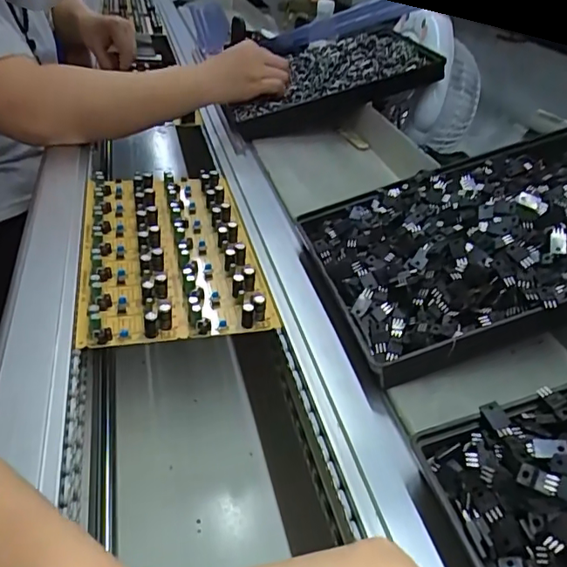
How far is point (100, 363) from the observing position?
519 millimetres

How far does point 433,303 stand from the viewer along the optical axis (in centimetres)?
36.6

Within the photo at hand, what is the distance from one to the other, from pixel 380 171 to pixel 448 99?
16.6 cm

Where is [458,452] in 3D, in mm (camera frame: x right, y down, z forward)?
(95, 92, 289)

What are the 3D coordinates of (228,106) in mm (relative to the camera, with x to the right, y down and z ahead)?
(-69, -224, 673)

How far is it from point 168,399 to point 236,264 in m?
0.15

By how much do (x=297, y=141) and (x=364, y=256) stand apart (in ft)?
1.06

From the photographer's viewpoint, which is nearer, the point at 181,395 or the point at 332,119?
the point at 181,395

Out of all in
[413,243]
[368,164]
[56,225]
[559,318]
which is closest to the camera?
[559,318]

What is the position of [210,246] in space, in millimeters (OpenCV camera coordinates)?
(-66, -33, 478)

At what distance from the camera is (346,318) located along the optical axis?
0.37 meters

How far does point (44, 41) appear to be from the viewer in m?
1.08

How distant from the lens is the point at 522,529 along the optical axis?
0.24 metres

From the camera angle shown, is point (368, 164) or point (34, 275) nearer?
point (368, 164)

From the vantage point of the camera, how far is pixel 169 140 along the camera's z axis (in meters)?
0.86

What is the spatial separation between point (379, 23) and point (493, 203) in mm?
457

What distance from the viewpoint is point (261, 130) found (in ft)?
2.19

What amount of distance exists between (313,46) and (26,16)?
0.62 metres

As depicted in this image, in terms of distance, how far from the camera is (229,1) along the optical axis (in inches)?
47.54

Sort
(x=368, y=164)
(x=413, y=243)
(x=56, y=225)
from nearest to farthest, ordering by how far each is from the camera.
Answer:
(x=413, y=243), (x=368, y=164), (x=56, y=225)

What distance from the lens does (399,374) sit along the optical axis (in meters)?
0.34

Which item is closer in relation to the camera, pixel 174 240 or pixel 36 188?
pixel 174 240

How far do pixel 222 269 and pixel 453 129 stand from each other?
50.1 cm
